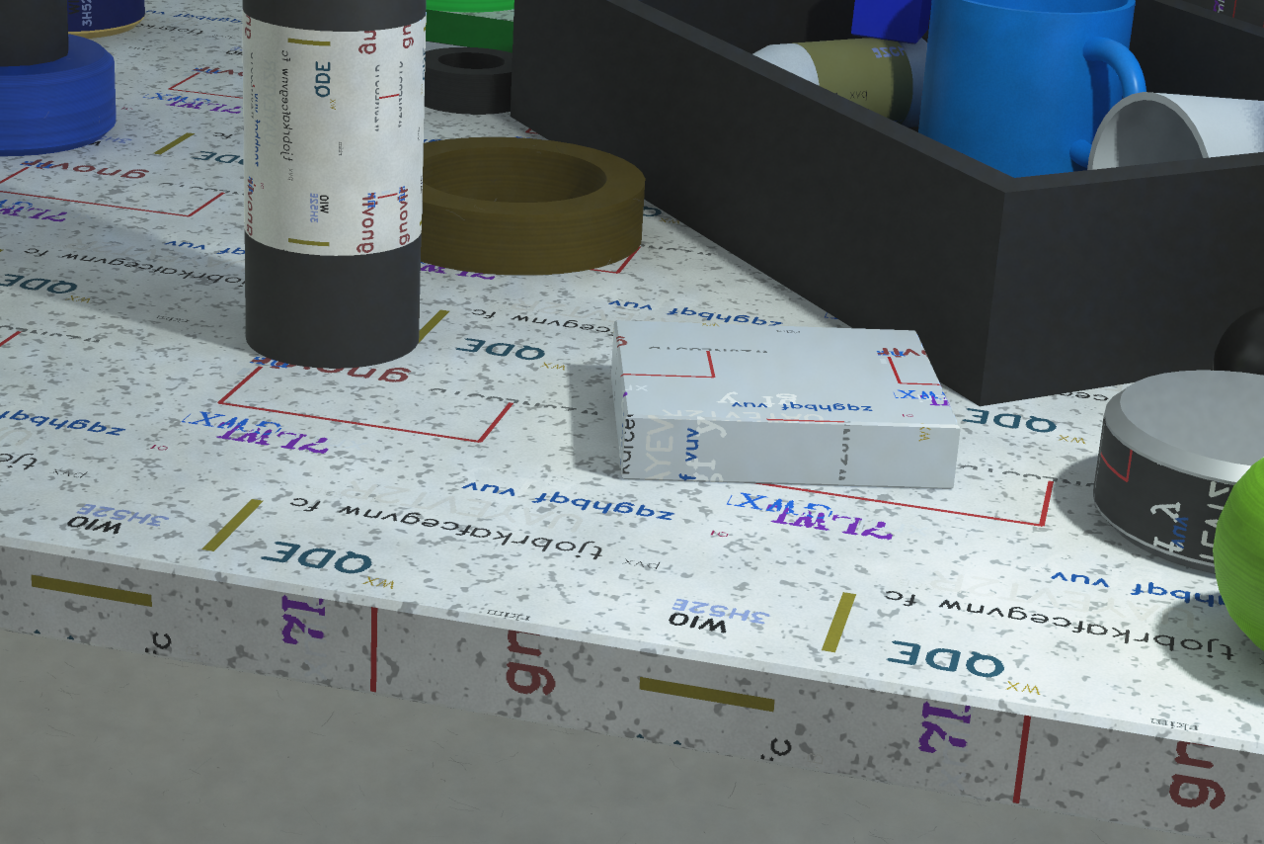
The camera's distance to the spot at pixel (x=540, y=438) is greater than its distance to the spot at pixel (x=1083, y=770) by 6 inches.
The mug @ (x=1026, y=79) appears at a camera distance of 39 inches.
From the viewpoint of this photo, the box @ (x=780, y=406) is 28 inches away.
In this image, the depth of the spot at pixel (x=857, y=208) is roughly 33 inches.
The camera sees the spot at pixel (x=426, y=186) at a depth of 36 inches.
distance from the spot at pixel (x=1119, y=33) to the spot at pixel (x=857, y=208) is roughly 9 inches
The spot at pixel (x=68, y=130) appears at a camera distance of 39 inches.
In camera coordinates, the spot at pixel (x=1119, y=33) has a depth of 40 inches.
